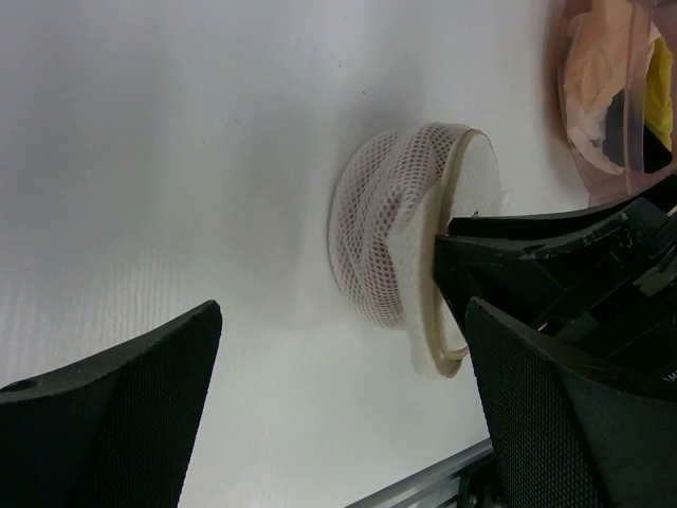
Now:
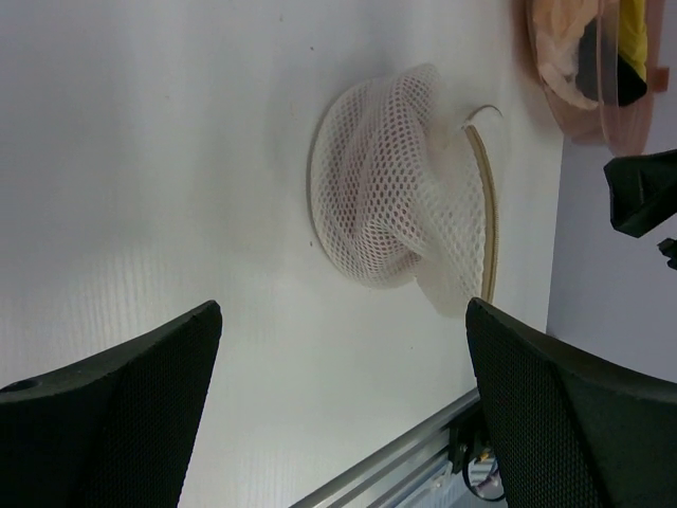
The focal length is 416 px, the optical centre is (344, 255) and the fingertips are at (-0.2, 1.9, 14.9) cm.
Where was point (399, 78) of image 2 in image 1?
[424, 126]
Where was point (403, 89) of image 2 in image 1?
[426, 134]
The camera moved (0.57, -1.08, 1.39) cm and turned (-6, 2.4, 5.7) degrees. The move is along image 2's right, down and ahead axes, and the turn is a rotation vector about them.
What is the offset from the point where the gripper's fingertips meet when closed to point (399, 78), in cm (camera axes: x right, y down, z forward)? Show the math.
In image 1: (424, 126)
Lens distortion: small
Without the rotation = (424, 126) rotated by (6, -2.4, -5.7) degrees = (393, 71)
Disparity in y = 71 − 78 = -7 px, too small to triangulate
Depth ≈ 27.1 cm
Right of the camera = (x − centre x) × depth / focal length = (399 − 344) × 27.1 / 416 = 3.6 cm
Down from the camera = (y − centre y) × depth / focal length = (78 − 255) × 27.1 / 416 = -11.5 cm
From the fingertips = (right, down, depth) − fingertips = (3.6, -11.5, 27.1) − (-0.2, 1.9, 14.9) = (3.8, -13.4, 12.2) cm
If I closed now, would that point be between the fingertips? no
